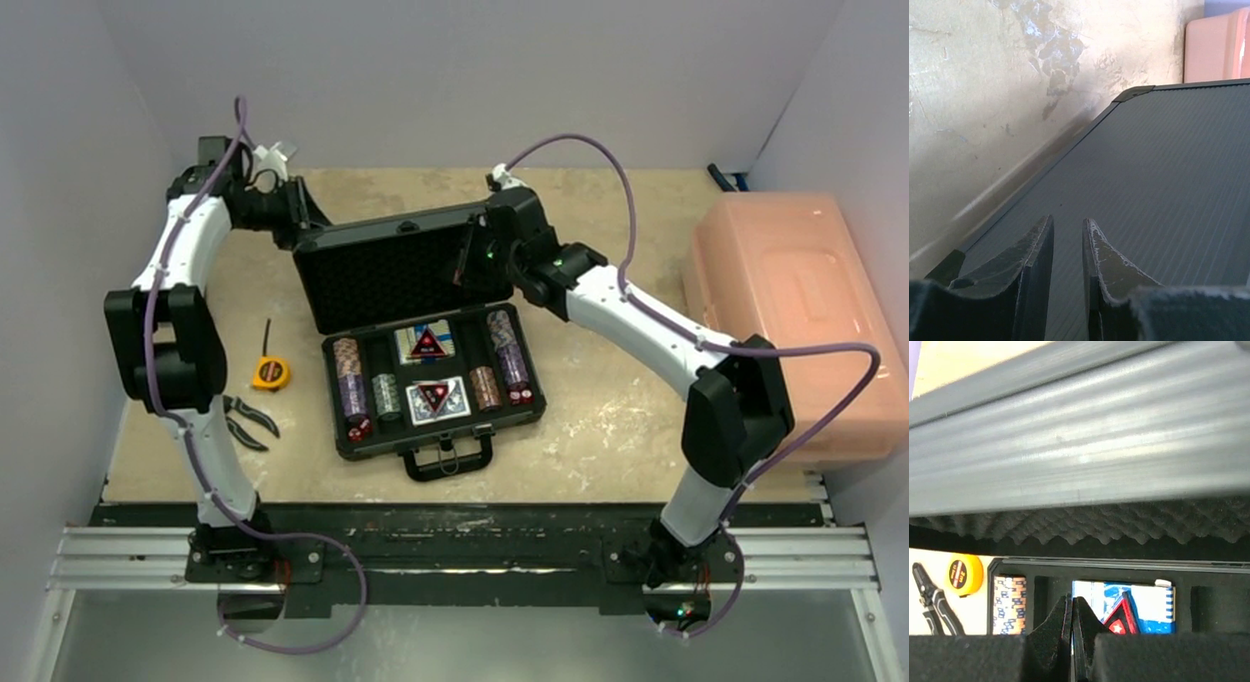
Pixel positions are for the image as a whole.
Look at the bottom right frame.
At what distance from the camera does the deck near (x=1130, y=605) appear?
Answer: 26.4 cm
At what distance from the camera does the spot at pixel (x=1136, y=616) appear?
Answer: 26.3 cm
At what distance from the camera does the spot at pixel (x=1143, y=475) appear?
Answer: 5.6 cm
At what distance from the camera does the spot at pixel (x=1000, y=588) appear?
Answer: 33.9 cm
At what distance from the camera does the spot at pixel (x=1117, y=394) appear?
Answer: 6.1 cm
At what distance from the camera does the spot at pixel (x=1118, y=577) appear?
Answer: 28.0 cm
